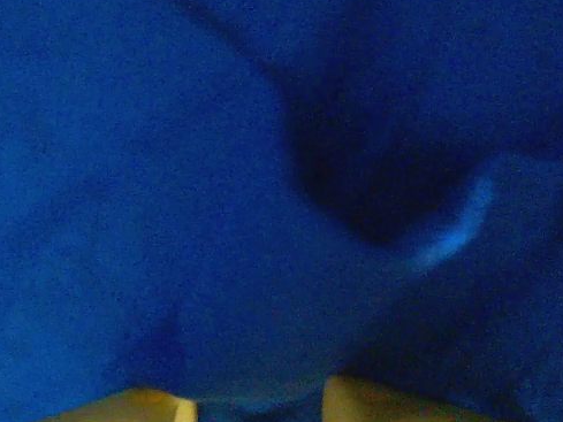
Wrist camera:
Q: Please give distance of the surface at [144, 251] from the surface at [438, 320].
A: Roughly 5.8cm.
Q: Kindly provide the distance between the surface at [284, 306] and the surface at [502, 369].
A: They're about 3.9cm apart.
Q: what is distance of the surface at [97, 145] to the camera
A: About 8.9cm from the camera.
Q: Where along the depth axis is the surface at [295, 206], counting from the camera?
A: 8.1cm or so.
Q: For this image, determine the depth of the surface at [438, 320].
A: It's about 8.1cm away.
Q: Give the depth of the surface at [401, 360] relative to the camera.
A: 8.5cm.
Q: How much distance separates the camera from the surface at [284, 306]?
A: 8.3cm, roughly.
Q: What distance is the surface at [144, 251] from the camera at?
A: 9.1cm from the camera.
